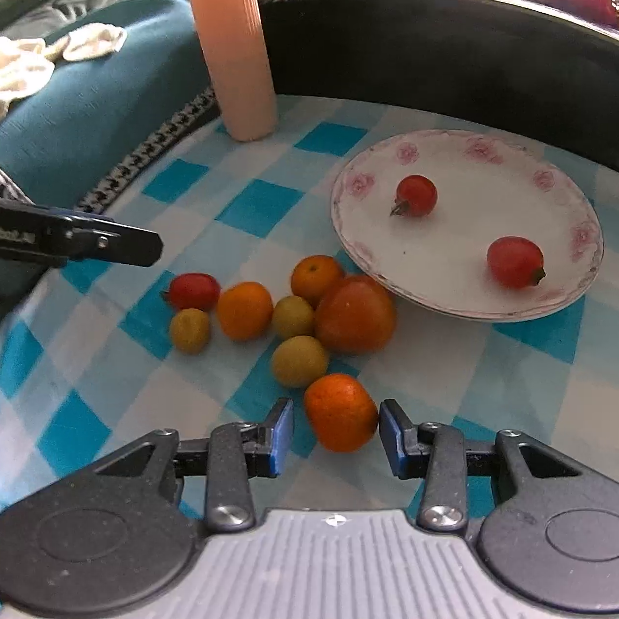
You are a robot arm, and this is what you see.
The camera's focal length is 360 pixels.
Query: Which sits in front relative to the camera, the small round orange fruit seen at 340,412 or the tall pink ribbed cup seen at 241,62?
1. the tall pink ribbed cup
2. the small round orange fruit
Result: 2. the small round orange fruit
